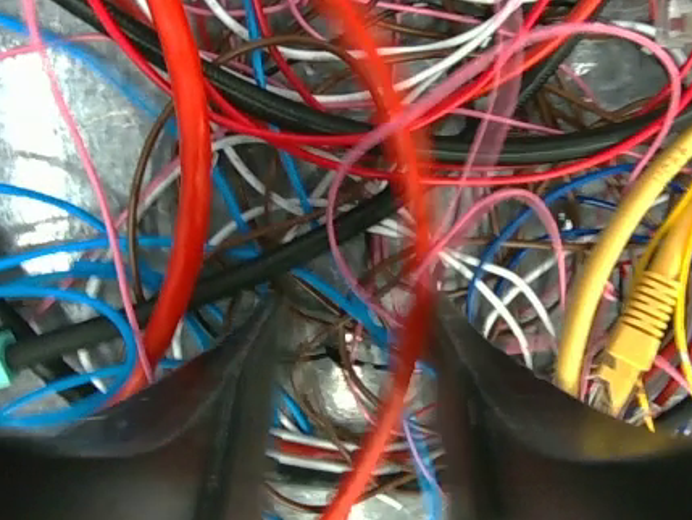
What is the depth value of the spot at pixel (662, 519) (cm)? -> approximately 3.8 centimetres
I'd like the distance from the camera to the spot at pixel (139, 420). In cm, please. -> approximately 7.8 centimetres
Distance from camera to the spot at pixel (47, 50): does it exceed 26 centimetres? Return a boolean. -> false
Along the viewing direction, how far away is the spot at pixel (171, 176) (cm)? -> approximately 13.5 centimetres
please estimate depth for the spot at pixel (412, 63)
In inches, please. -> approximately 5.4 inches
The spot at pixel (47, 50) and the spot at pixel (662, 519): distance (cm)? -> approximately 13.4 centimetres
